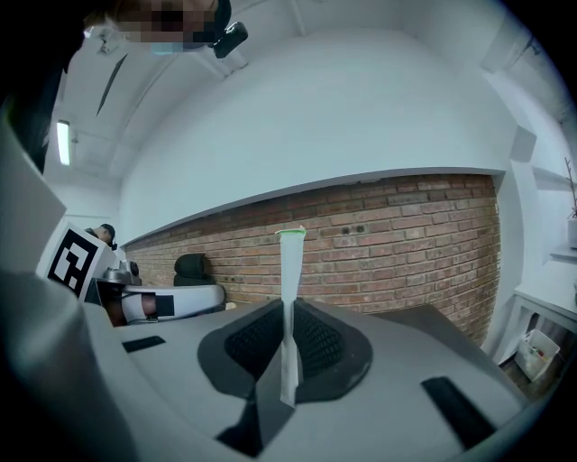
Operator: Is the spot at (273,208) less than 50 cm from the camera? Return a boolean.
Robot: False
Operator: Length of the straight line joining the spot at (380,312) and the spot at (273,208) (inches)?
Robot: 30.6 in
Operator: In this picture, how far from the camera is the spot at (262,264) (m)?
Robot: 0.751 m
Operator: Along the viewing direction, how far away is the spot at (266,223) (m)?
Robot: 0.748 m
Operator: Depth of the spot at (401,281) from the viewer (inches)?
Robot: 20.6 in
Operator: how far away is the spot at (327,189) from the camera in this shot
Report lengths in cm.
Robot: 64.7 cm
